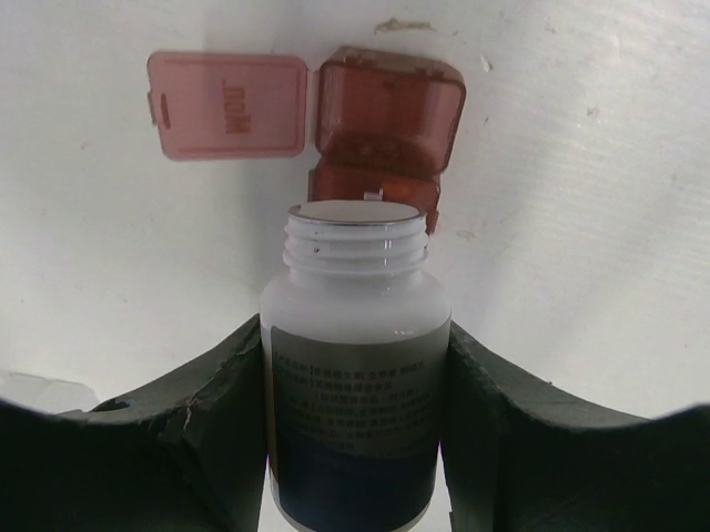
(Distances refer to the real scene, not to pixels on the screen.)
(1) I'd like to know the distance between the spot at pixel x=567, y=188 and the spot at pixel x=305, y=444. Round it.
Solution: Straight line: 11 cm.
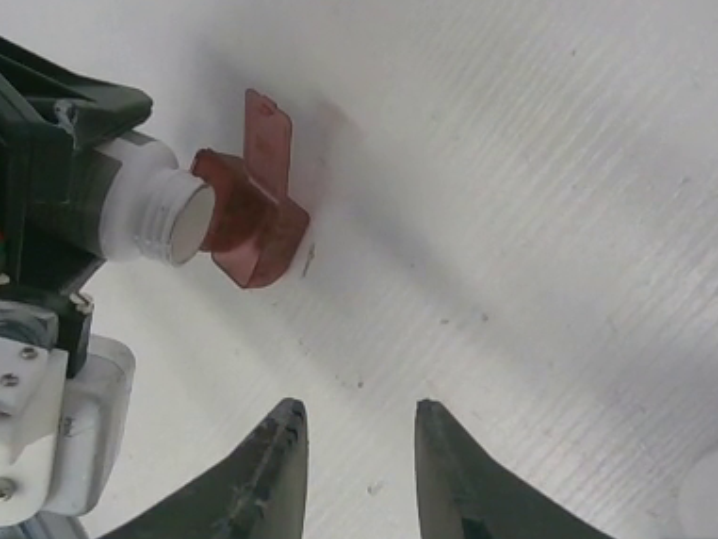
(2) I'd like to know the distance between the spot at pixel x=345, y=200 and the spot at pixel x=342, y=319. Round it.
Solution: Straight line: 5 cm.
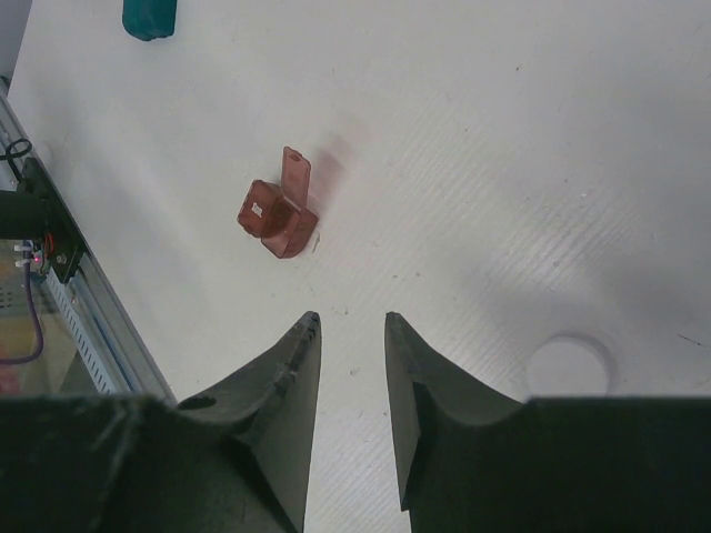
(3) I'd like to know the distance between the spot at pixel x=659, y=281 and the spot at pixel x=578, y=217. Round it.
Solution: Straight line: 5 cm.
